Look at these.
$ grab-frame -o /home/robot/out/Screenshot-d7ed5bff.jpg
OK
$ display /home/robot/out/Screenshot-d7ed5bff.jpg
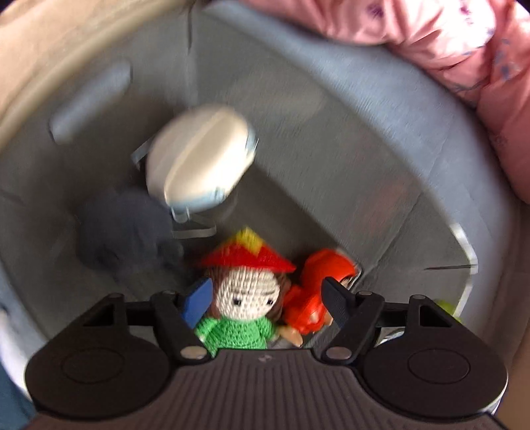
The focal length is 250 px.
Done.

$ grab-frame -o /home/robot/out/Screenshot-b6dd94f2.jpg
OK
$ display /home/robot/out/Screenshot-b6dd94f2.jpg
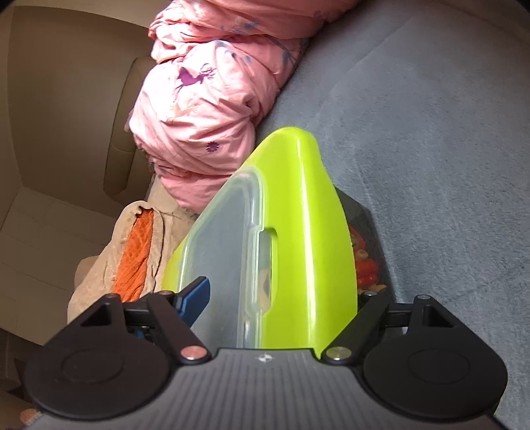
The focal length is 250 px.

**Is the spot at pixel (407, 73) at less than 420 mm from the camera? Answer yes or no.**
yes

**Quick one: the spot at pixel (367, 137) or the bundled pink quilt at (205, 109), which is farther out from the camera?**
Of the bundled pink quilt at (205, 109) and the spot at pixel (367, 137), the camera is farther from the bundled pink quilt at (205, 109).

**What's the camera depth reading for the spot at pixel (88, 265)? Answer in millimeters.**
From the viewpoint of this photo, the spot at pixel (88, 265) is 1026 mm away.

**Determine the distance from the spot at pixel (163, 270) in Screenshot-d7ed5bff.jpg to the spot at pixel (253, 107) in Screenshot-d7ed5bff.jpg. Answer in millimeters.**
Measured in 3D, the distance from the spot at pixel (163, 270) in Screenshot-d7ed5bff.jpg to the spot at pixel (253, 107) in Screenshot-d7ed5bff.jpg is 205 mm.

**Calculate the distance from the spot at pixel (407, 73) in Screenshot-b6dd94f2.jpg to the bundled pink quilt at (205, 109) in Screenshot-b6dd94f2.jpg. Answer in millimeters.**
The spot at pixel (407, 73) in Screenshot-b6dd94f2.jpg and the bundled pink quilt at (205, 109) in Screenshot-b6dd94f2.jpg sit about 361 mm from each other.

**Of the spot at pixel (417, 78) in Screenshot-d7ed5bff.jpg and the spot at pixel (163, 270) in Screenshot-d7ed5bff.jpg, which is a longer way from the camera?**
Depth comparison of the spot at pixel (417, 78) in Screenshot-d7ed5bff.jpg and the spot at pixel (163, 270) in Screenshot-d7ed5bff.jpg: the farther is the spot at pixel (417, 78) in Screenshot-d7ed5bff.jpg.

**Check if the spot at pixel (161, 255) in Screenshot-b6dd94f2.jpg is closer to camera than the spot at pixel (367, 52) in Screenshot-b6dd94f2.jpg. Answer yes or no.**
no

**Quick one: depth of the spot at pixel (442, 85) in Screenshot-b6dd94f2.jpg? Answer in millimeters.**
Seen from the camera, the spot at pixel (442, 85) in Screenshot-b6dd94f2.jpg lies at a depth of 180 mm.

